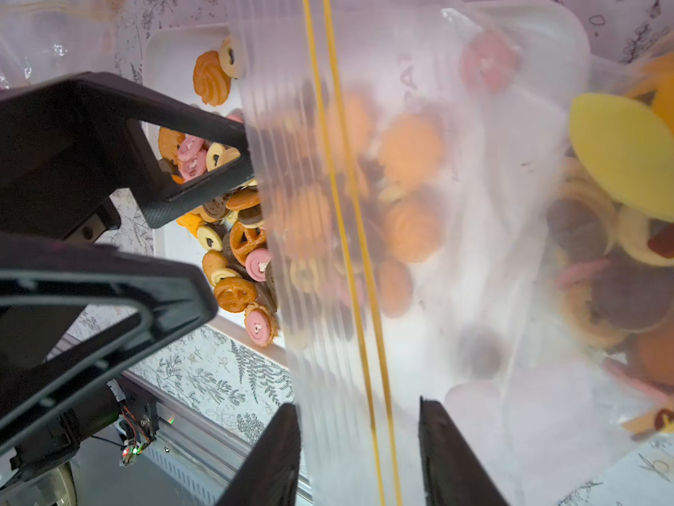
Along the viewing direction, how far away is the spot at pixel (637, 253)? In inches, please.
Maybe 4.6in.
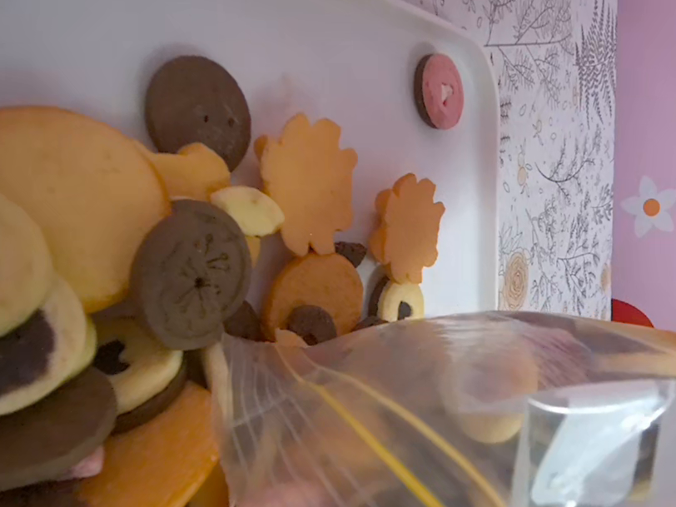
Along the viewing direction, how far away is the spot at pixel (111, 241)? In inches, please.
Maybe 5.7in.
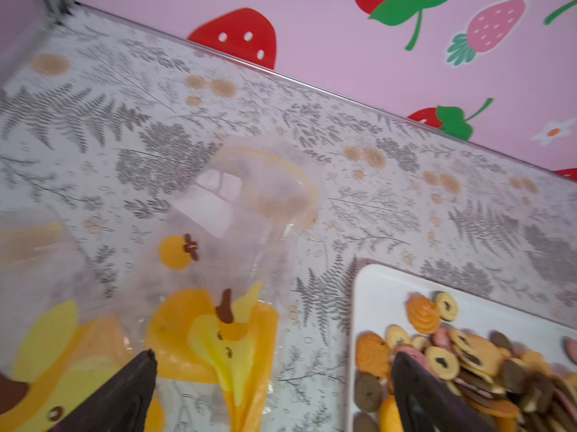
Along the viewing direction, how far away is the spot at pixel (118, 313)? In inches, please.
Maybe 8.0in.
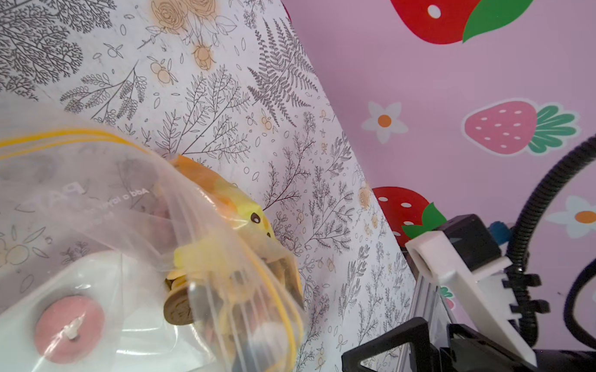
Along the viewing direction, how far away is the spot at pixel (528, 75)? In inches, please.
Maybe 13.6in.
